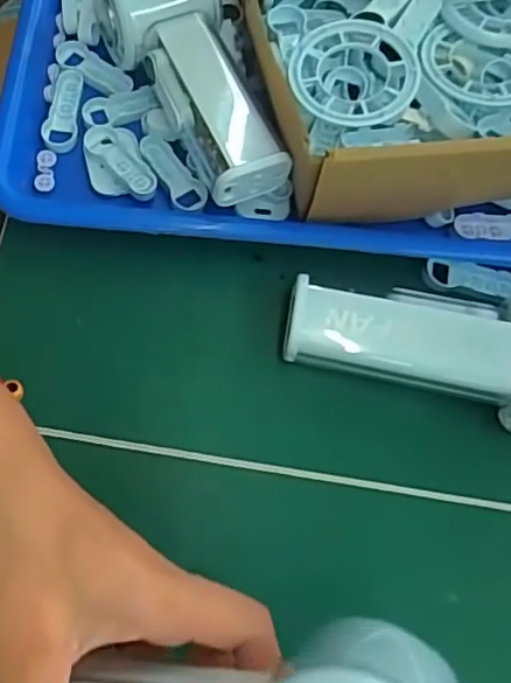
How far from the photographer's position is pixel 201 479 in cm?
31.5

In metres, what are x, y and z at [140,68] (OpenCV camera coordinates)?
(-0.065, -0.154, 0.343)

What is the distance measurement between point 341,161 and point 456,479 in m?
0.156

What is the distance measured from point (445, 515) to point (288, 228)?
146mm

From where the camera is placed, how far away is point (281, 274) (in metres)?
0.340

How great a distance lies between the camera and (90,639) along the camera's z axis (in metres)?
0.220

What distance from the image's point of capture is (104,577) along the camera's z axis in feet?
0.731

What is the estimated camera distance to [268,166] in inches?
11.85

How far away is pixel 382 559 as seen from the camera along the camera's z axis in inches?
12.62

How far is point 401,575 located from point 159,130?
23.8 cm

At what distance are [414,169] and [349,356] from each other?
8.9 centimetres

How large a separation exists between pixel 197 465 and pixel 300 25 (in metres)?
0.219

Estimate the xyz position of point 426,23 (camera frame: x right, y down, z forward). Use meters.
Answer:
(0.081, -0.153, 0.307)

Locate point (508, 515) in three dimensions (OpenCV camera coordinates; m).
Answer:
(0.109, 0.072, 0.334)

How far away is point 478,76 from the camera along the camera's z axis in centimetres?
30.5

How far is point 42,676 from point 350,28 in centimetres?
28.1

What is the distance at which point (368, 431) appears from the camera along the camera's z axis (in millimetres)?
328

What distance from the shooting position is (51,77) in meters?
0.338
